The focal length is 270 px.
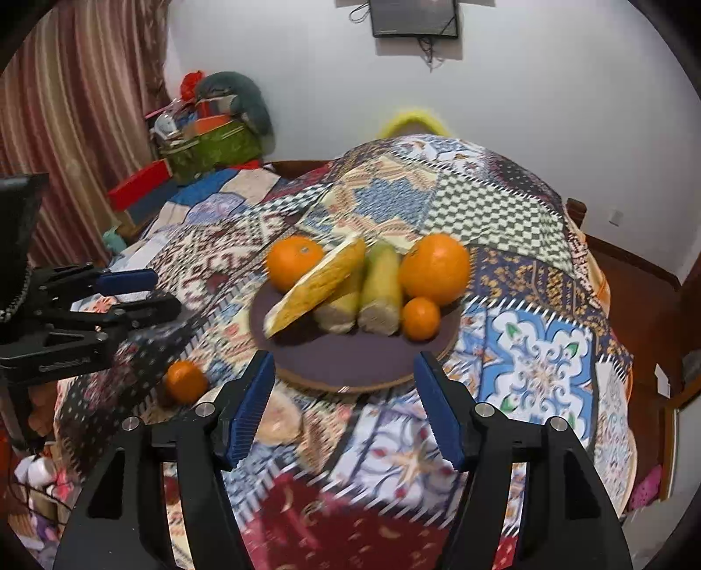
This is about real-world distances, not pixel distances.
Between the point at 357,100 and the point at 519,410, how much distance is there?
4.884ft

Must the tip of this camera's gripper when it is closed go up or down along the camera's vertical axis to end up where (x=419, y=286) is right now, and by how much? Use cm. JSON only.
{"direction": "up", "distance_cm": 4.0}

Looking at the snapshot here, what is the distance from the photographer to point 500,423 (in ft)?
0.21

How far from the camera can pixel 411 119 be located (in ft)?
3.75

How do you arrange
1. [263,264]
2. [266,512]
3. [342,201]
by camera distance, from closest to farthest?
[266,512]
[263,264]
[342,201]

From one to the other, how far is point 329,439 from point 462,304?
0.17 meters

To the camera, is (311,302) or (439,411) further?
(311,302)

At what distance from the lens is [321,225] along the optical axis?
399 mm

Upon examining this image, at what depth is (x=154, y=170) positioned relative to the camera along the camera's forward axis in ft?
2.77

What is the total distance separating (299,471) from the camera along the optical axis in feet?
0.51

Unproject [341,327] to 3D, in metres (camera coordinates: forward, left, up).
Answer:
(0.230, 0.001, -0.031)

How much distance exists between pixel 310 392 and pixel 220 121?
5.401ft

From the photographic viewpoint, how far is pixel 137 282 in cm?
17.7

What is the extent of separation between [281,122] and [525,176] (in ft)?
4.82

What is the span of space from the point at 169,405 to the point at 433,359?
22.5cm

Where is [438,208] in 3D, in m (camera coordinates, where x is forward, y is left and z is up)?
(0.414, -0.159, 0.136)

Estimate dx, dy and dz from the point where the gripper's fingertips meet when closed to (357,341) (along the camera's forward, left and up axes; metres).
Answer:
(0.099, -0.012, -0.007)

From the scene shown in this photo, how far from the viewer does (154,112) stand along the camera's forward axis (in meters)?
1.22

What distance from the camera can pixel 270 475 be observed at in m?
0.15

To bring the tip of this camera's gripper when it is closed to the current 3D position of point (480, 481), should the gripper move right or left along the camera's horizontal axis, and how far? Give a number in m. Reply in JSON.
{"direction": "right", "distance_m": 0.032}

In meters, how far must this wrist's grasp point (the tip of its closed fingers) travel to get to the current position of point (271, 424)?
0.09

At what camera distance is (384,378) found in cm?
18.5

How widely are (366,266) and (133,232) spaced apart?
3.480 feet

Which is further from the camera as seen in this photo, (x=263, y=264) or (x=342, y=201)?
(x=342, y=201)

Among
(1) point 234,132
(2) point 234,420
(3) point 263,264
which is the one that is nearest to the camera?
(2) point 234,420

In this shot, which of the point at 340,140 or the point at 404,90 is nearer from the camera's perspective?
the point at 404,90

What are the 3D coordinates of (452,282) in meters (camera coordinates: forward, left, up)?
(0.211, -0.091, 0.007)
